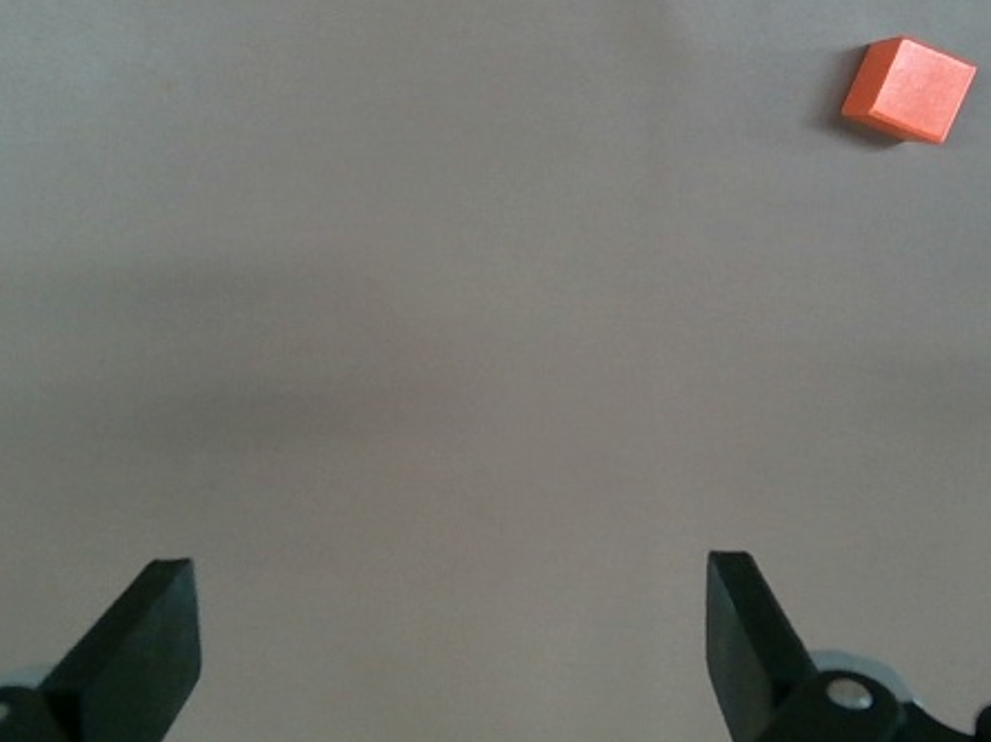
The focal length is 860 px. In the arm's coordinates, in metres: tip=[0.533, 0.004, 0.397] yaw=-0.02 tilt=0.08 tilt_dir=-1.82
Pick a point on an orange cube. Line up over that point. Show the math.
Orange cube: pixel (912, 85)
Spot straight below the gripper: (507, 239)
Error right in the image ≈ 0.237 m
Error up in the image ≈ 0.095 m
Image right, in the arm's axes = (cos(yaw), sin(yaw)) = (cos(-0.02), sin(-0.02)) = (1.000, -0.020)
Image up, in the arm's axes = (-sin(yaw), cos(yaw)) = (0.020, 1.000)
Move = error right * image right + error up * image up = 0.237 * (1.000, -0.020) + 0.095 * (0.020, 1.000) = (0.239, 0.090) m
Target = tip + move = (0.533, 0.004) + (0.239, 0.090) = (0.772, 0.094) m
Length of the move = sqrt(0.239^2 + 0.090^2) = 0.255 m
Already lined up (within 0.02 m)? 0.255 >= 0.02, so no
